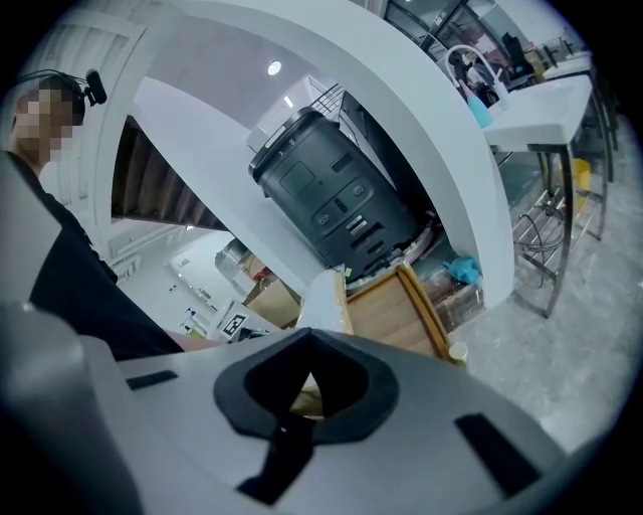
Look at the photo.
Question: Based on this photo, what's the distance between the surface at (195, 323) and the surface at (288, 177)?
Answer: 990 millimeters.

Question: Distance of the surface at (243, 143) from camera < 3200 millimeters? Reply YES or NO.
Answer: YES.

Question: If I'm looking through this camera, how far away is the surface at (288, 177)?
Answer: 723 millimeters.

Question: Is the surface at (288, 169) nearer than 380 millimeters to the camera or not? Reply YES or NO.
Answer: NO.

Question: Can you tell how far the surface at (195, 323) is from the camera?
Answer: 721 millimeters.

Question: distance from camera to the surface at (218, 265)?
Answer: 1755 millimeters.

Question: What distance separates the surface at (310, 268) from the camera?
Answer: 1040 millimeters.

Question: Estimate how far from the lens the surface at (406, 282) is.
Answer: 322 millimeters.

